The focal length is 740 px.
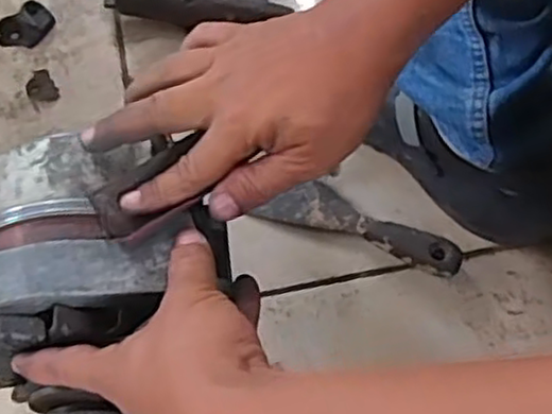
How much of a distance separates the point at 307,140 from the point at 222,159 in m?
0.046

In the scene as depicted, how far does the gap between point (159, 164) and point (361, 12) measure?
13.8 cm

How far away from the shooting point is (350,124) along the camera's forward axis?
1.194 feet

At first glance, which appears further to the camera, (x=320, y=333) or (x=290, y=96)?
(x=320, y=333)

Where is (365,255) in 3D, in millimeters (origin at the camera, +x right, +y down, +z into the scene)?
(76, 41, 635)

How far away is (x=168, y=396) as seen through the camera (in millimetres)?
302

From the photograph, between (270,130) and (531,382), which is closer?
(531,382)

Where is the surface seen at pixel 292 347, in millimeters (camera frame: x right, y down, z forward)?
(13, 113, 605)

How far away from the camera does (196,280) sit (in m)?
0.347

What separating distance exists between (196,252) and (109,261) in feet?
0.163

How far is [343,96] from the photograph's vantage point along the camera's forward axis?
0.357m

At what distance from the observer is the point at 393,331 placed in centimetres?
61.3

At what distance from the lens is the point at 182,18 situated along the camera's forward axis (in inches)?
27.62

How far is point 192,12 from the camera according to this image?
0.697m

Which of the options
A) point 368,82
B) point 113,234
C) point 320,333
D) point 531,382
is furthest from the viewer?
point 320,333

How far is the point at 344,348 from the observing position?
60.7 centimetres

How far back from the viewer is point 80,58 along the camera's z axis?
28.22 inches

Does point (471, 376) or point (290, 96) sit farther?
point (290, 96)

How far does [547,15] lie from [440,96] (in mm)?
88

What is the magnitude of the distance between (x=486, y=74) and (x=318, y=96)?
22.1 cm

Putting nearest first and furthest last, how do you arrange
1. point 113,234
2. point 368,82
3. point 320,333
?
point 368,82 < point 113,234 < point 320,333

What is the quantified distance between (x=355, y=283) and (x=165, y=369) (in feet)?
1.108

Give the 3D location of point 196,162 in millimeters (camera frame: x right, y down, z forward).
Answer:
(-41, -23, 385)
